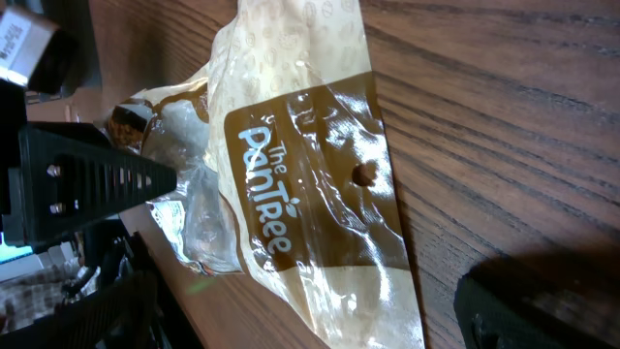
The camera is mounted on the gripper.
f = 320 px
[request] Told to pick the object farther right in the photo, which should the robot choose: the white printed label at (15, 24) or the packet at (278, 212)?
[reply] The packet
[request] Would turning the camera to the right make the white printed label at (15, 24) drift toward the edge of the frame?
[reply] Yes
